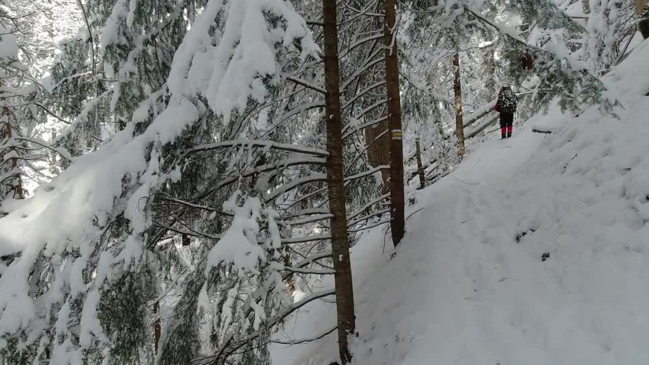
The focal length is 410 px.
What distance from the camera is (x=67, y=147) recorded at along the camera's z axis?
4910 mm

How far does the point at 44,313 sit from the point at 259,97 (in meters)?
2.28

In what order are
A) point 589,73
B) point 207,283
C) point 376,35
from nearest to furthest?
point 207,283 < point 589,73 < point 376,35

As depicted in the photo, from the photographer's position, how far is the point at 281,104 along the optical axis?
18.3ft

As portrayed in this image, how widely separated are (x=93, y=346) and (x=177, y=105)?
1.91 m

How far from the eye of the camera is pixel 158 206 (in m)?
3.65

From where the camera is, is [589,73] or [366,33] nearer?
[589,73]

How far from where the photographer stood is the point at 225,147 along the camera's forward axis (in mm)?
3923

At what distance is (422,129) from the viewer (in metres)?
7.94

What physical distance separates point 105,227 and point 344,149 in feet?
13.2

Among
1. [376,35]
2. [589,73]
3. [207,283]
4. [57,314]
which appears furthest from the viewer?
[376,35]

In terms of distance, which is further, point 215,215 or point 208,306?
point 215,215

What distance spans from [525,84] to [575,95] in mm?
8505

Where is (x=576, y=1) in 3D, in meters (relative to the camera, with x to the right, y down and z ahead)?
(9.45, -6.86, 15.85)

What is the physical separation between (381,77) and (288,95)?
111 inches

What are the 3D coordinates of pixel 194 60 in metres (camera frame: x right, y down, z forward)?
(-1.01, -0.95, 3.01)

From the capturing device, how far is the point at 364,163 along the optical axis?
693 cm

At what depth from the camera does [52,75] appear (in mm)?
4823

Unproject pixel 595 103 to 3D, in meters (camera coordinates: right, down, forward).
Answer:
(2.72, -0.81, 4.32)

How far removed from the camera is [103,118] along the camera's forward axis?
487 cm

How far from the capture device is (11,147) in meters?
3.70

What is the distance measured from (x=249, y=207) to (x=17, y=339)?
1975 mm
